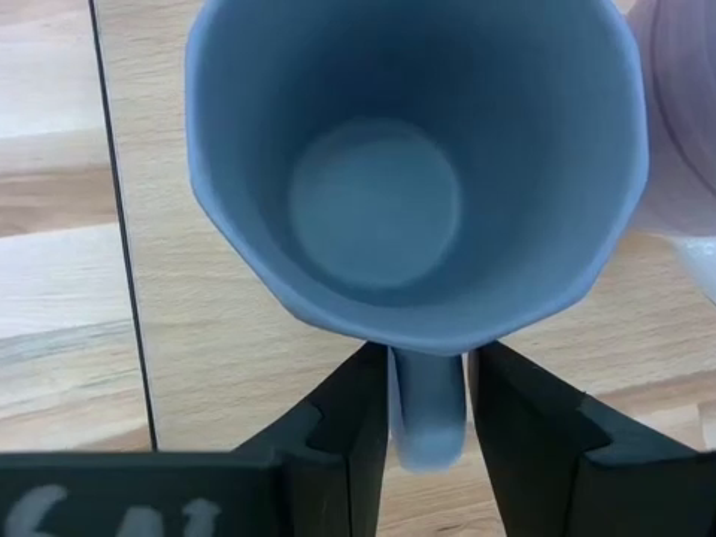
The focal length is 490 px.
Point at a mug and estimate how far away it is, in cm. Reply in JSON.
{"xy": [418, 161], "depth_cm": 14.6}
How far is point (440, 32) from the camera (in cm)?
12.2
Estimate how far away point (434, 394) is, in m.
0.100
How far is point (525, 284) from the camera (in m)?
0.103
